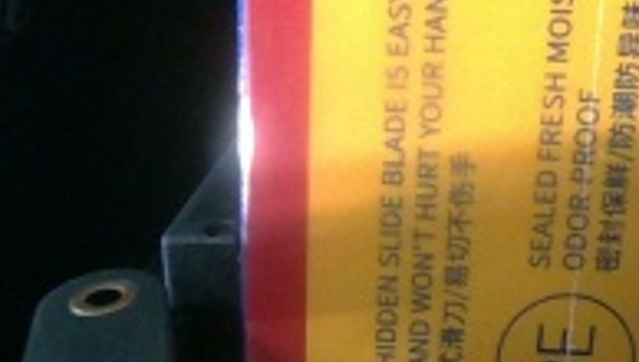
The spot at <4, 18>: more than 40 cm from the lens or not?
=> yes
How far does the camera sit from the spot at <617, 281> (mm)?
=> 64 mm
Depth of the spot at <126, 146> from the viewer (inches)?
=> 34.6 in
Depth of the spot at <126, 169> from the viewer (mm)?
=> 886 mm
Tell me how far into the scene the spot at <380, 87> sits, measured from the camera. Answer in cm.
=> 6.1 cm
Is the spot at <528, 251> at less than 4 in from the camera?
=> yes
